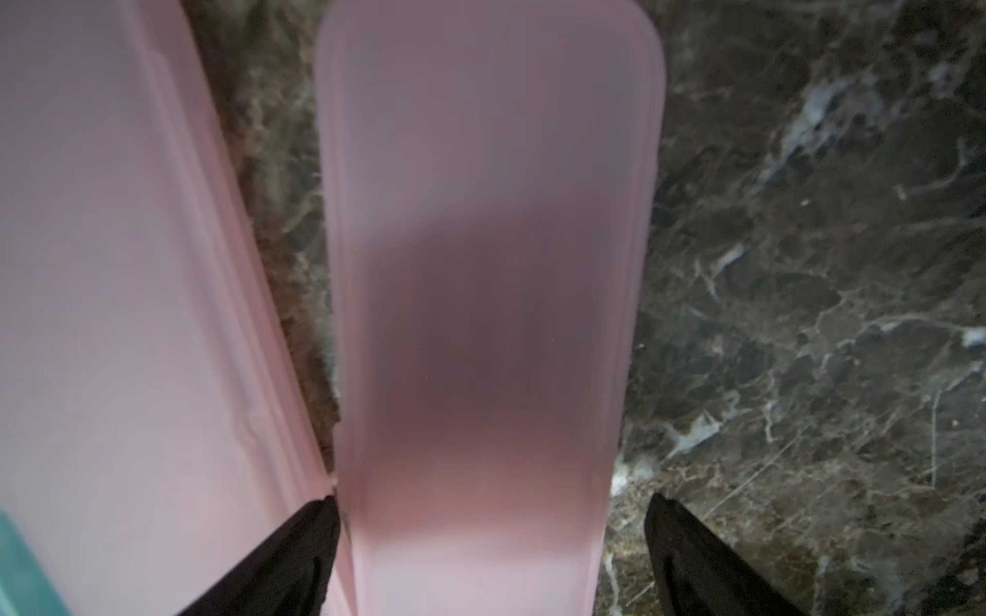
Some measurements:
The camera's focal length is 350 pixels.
By how much should the gripper move forward to bring its tips level with the pink case located at (491, 110) in millimetres? No need to be exact. Answer: 38
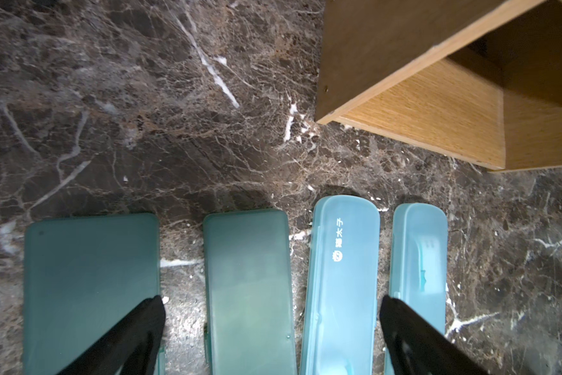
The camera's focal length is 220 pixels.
By how much should the gripper move forward to bring its tips level with the green case located at (250, 329) in millimetres? No need to be exact. Answer: 39
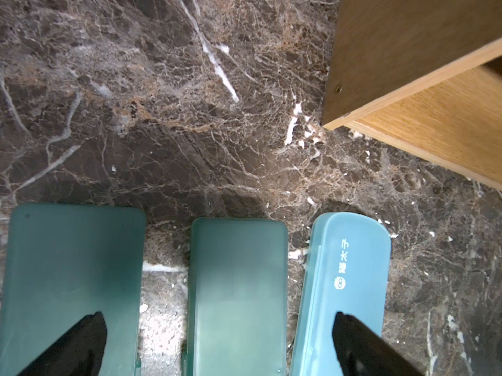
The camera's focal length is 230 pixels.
By how much should the gripper move forward to bring its tips level with the green case located at (74, 257) in millimetres? No need to be exact. Answer: 37
